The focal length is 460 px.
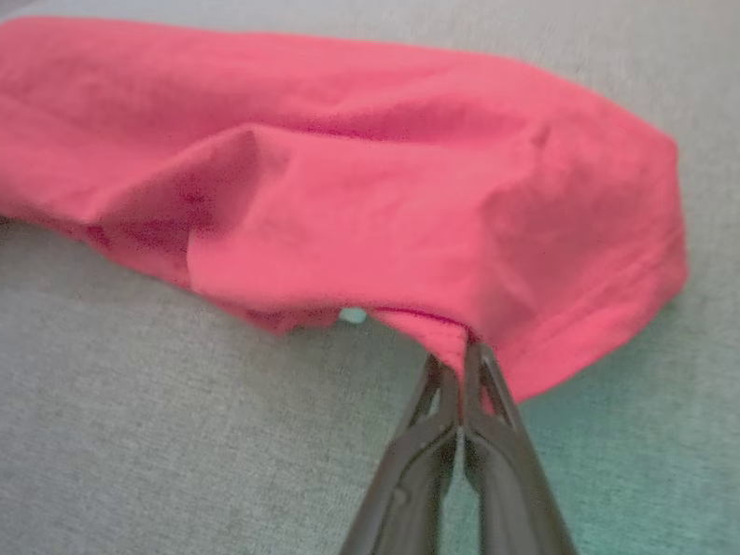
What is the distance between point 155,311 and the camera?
20.0 cm

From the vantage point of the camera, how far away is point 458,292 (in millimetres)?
114

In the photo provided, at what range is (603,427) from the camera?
12.8cm

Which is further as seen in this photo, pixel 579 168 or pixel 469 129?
pixel 469 129

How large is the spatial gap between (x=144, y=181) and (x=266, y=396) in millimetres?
94

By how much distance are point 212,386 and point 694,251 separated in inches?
7.24

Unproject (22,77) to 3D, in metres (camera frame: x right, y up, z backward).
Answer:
(-0.153, 0.088, -0.238)

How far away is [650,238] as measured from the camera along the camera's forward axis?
0.133 metres

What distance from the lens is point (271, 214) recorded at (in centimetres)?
16.1

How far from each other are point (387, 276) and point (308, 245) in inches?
1.33

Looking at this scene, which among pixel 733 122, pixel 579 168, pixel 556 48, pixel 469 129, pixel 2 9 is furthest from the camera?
pixel 2 9

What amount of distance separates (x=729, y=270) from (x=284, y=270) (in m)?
0.155

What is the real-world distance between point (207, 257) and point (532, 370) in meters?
0.119

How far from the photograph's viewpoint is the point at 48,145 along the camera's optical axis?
225 mm

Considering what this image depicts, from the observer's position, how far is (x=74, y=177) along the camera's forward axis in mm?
213

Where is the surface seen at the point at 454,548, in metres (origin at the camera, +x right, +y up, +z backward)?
(0.023, -0.076, -0.121)

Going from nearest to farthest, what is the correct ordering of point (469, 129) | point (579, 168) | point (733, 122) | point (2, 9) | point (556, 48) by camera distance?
point (579, 168), point (469, 129), point (733, 122), point (556, 48), point (2, 9)

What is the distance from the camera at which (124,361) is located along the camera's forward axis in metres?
0.191

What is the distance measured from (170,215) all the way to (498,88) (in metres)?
0.133

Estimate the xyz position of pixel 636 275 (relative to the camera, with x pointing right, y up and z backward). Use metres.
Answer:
(0.081, 0.001, -0.129)

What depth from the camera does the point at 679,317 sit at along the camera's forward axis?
141 mm

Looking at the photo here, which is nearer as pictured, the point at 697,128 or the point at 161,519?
the point at 161,519
